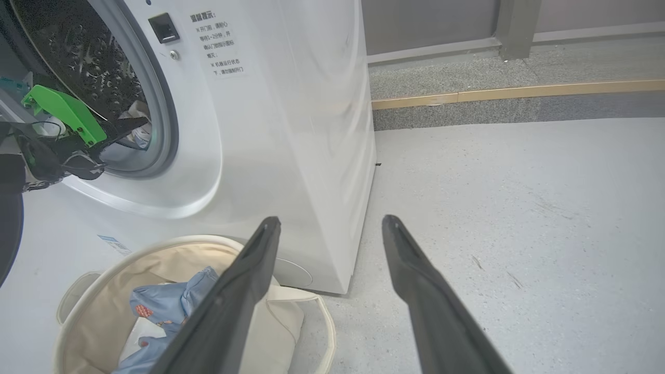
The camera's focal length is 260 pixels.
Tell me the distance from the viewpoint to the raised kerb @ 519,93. The raised kerb @ 519,93 sits about 29.8 inches away.
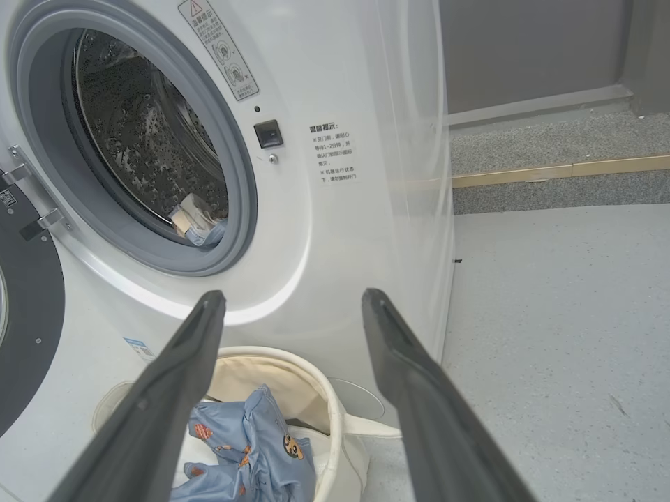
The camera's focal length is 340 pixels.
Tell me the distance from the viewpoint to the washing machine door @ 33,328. The washing machine door @ 33,328 sits about 17.2 inches away.
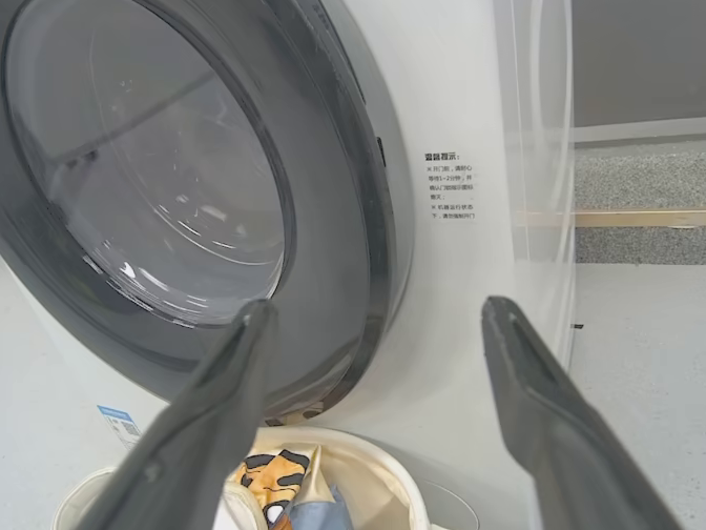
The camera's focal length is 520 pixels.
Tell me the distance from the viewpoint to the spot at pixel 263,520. The spot at pixel 263,520 sits about 17.5 inches away.
